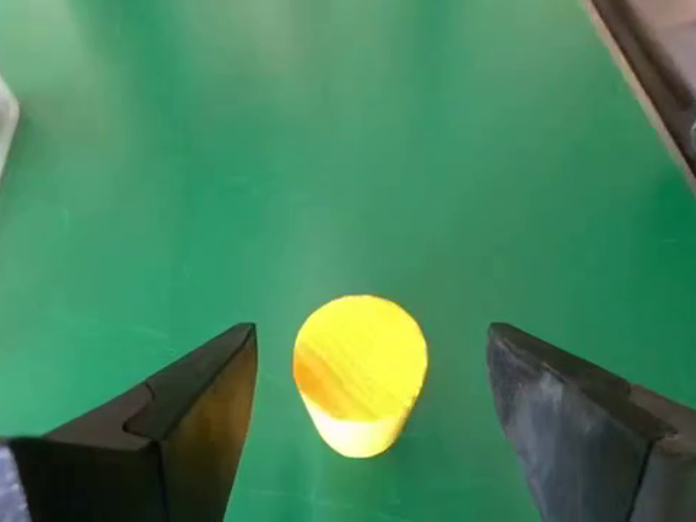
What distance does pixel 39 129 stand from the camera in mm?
216

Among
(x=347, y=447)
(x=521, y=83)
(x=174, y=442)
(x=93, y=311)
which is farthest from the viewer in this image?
(x=521, y=83)

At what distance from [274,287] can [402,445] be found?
0.231 ft

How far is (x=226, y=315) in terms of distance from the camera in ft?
0.553

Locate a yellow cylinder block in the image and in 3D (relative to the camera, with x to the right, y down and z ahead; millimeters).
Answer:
(360, 373), at (2, 23, 96)

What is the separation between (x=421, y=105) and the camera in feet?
0.716

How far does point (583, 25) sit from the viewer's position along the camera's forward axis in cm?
24.5

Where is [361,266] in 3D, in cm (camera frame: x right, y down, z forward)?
(0.5, 0.2, 17.7)

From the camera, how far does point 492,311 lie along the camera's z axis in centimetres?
16.8

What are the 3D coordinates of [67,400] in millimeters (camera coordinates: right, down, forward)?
(-95, 47, 154)

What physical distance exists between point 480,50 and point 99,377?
0.225 metres

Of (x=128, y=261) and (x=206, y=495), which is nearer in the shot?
(x=206, y=495)

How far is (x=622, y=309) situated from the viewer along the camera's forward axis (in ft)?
0.549

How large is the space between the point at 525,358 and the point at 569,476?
0.021 m

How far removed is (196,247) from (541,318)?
0.131 metres

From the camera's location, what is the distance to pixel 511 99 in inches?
8.61

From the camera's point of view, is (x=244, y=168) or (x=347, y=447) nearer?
(x=347, y=447)

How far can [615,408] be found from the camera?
0.223ft
